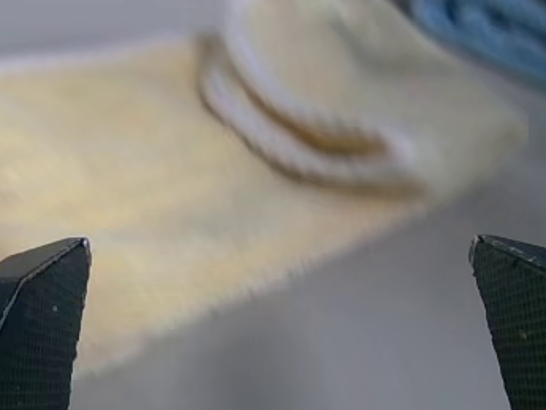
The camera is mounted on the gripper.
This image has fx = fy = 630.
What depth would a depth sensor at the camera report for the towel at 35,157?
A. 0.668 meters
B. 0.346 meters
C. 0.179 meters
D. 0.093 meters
C
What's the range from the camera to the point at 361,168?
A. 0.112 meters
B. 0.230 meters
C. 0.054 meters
B
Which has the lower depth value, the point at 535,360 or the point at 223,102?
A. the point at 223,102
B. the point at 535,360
B
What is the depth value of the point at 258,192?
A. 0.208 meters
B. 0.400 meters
A
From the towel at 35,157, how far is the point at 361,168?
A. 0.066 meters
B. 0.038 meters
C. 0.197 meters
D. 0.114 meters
D
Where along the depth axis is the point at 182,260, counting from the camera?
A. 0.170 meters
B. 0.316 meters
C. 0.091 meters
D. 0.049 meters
A
